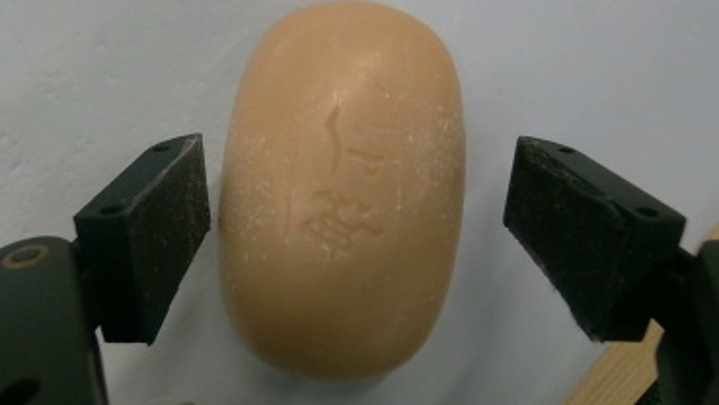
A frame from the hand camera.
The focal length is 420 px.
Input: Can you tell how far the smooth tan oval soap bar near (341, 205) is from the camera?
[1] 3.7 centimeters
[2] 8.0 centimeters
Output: [2]
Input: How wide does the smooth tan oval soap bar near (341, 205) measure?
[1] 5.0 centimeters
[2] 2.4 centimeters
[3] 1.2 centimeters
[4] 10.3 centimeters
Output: [1]
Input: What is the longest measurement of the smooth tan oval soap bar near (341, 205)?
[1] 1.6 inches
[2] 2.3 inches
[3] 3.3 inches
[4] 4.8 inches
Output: [3]
